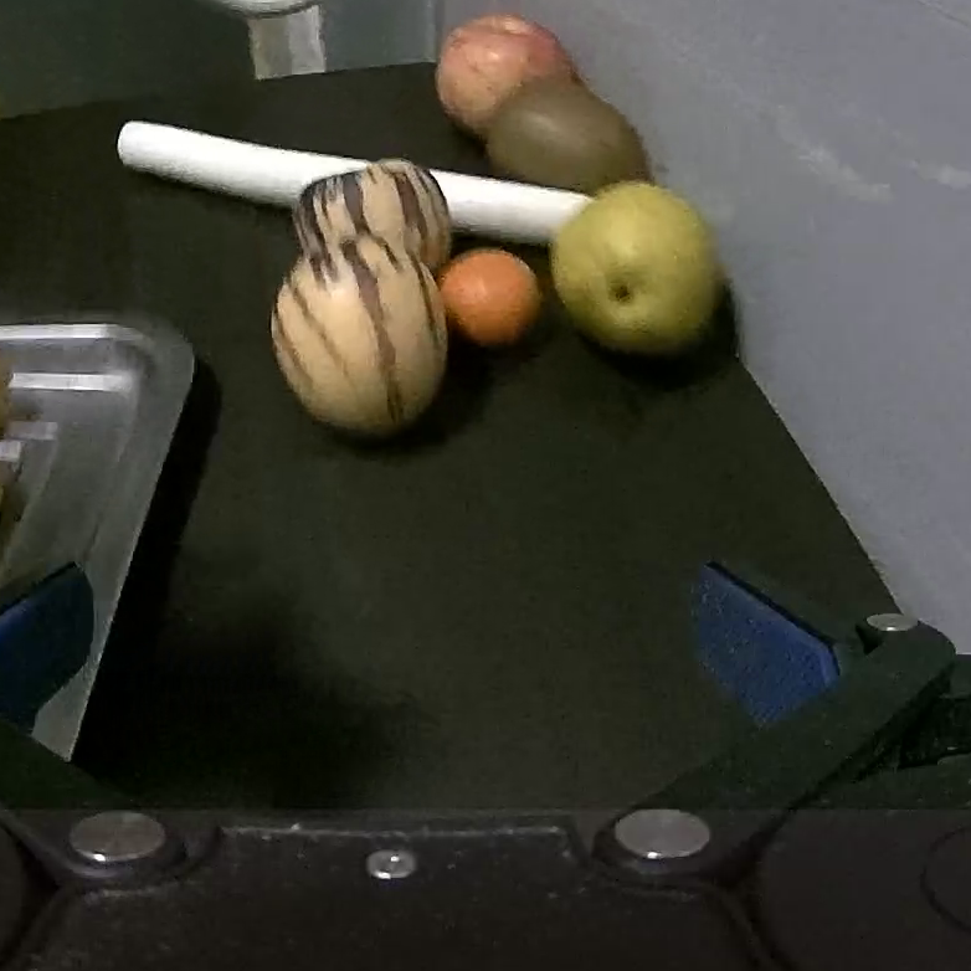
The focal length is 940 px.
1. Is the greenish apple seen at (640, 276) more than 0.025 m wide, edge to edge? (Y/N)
Y.
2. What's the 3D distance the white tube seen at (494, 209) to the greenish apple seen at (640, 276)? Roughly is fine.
9 cm.
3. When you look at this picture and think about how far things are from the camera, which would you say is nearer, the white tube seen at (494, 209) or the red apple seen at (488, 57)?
The white tube.
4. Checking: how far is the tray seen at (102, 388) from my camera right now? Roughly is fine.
30 cm.
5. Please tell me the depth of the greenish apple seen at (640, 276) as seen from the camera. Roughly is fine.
27 cm.
